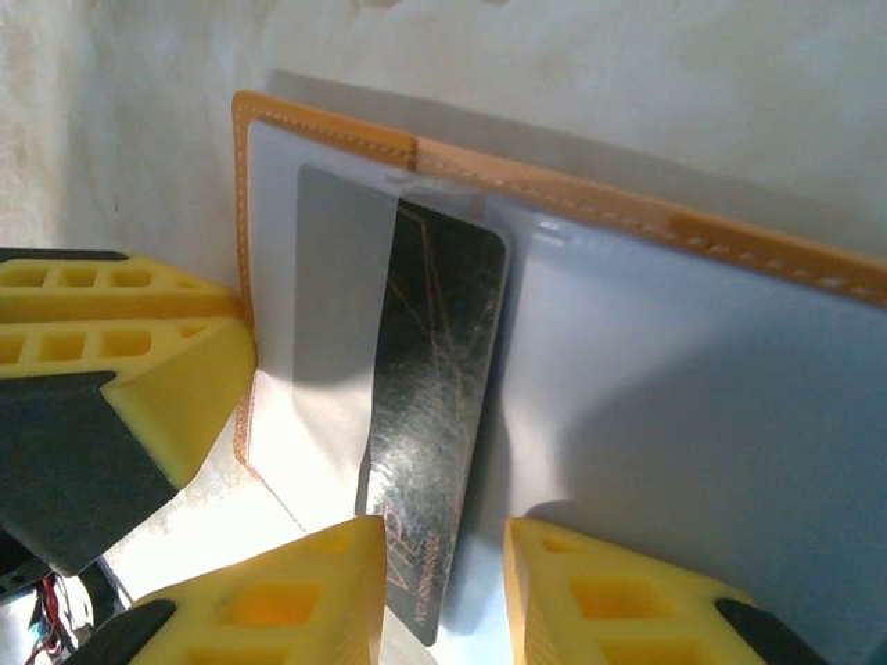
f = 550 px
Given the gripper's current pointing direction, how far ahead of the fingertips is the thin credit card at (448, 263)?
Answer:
0.6 inches
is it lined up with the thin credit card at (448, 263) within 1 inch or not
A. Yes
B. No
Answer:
B
